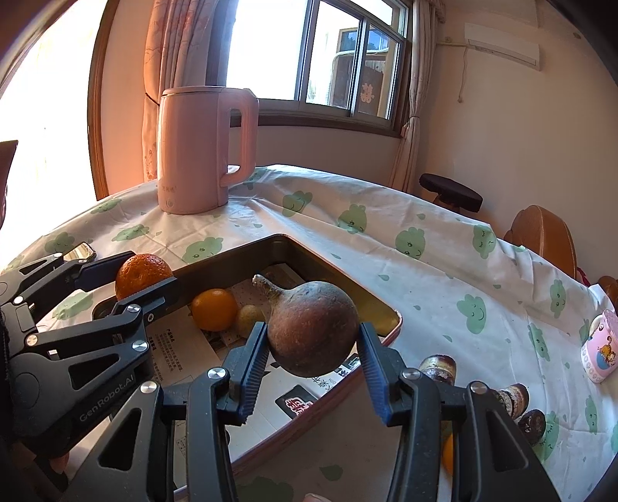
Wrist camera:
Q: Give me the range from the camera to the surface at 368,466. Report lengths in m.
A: 0.109
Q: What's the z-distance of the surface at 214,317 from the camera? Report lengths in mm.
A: 170
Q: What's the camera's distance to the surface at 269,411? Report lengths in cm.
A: 13.6
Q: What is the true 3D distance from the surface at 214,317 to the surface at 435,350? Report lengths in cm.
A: 19.6
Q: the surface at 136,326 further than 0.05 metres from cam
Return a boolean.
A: true
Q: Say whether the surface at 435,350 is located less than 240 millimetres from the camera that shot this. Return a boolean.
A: true
